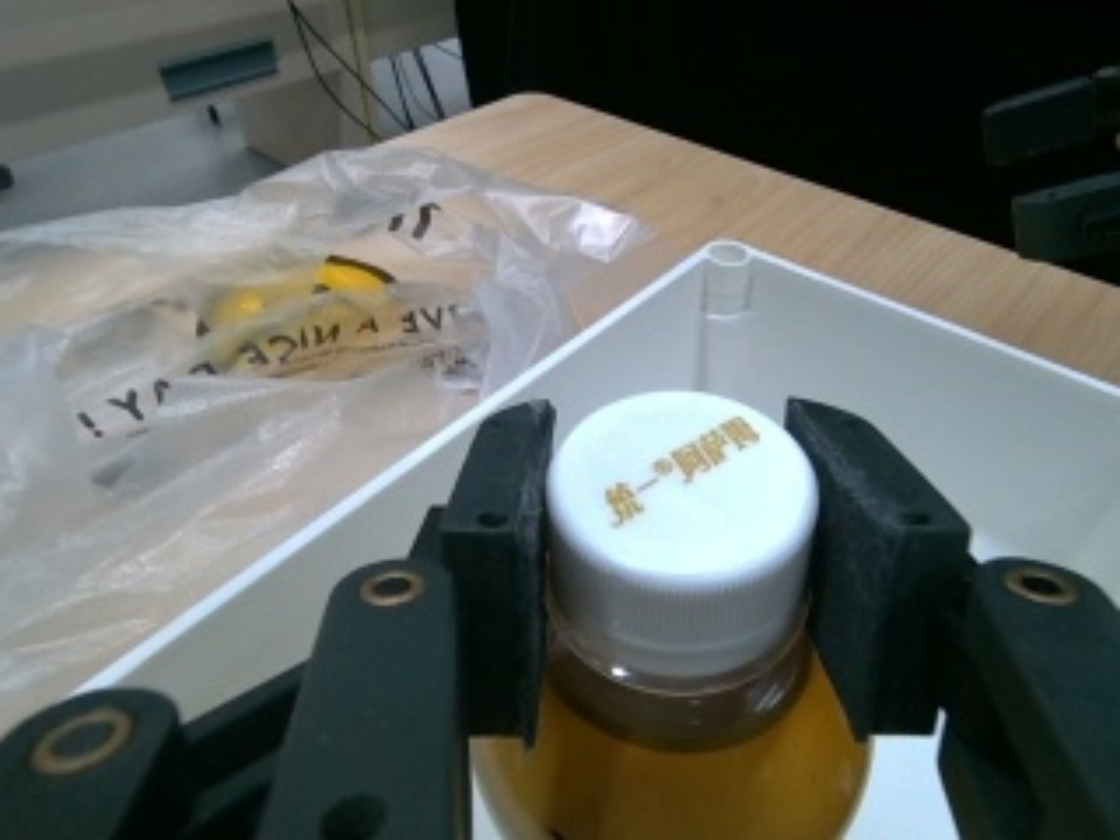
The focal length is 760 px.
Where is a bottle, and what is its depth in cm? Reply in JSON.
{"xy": [698, 743], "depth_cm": 8.1}
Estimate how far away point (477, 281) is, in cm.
36.0
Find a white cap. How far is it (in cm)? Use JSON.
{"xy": [684, 498], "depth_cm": 8.2}
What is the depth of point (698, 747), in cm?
8.1
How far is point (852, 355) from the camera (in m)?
0.29
